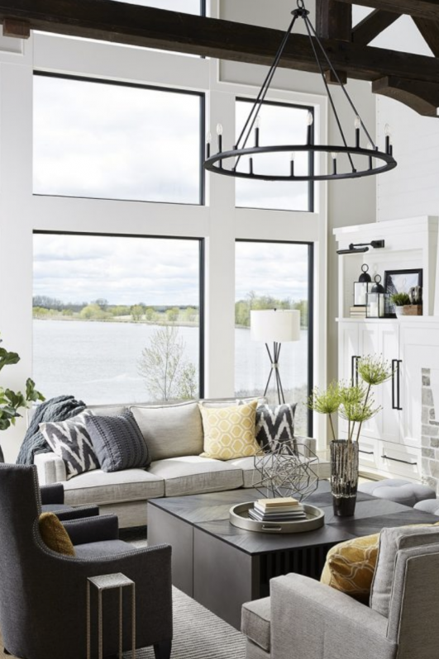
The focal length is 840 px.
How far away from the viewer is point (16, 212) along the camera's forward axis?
6853 mm

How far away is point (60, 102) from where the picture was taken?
7.10m

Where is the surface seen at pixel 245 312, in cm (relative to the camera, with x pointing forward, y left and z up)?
(796, -25, 16)

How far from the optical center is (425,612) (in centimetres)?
253

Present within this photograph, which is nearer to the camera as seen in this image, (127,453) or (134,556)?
(134,556)

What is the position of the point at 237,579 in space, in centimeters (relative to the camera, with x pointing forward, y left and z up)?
(391, -8, -116)

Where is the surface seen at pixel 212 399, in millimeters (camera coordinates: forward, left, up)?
(7010, 61, -583)

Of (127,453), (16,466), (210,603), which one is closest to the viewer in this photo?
(16,466)

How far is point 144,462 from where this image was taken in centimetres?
600

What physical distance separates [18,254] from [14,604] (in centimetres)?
392

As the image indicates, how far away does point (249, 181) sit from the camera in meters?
7.87

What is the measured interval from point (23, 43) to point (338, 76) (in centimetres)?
297

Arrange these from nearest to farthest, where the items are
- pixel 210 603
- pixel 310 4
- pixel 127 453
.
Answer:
pixel 210 603
pixel 127 453
pixel 310 4

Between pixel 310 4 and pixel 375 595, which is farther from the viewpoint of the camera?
pixel 310 4

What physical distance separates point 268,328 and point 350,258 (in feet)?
5.25

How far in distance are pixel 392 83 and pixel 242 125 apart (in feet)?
8.23

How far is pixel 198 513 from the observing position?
15.0ft

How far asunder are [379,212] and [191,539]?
4.99 meters

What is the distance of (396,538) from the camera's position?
8.51ft

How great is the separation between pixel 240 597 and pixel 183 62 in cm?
513

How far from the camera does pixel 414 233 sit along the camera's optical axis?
727 centimetres

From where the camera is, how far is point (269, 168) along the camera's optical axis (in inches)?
314
